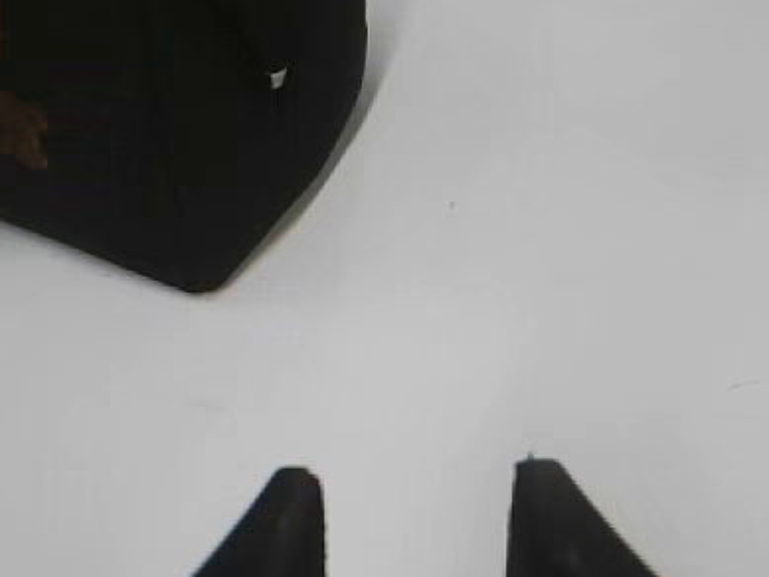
[request] Where's the bag at pixel [151, 82] relative to the claw, left or right?
[reply] Left.
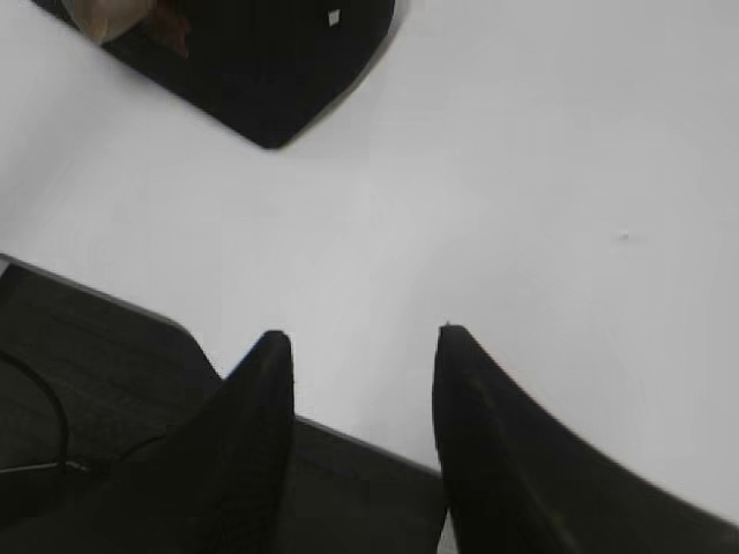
[request] Where's the black bag at pixel [278, 68] relative to the claw, left or right?
[reply] Left.
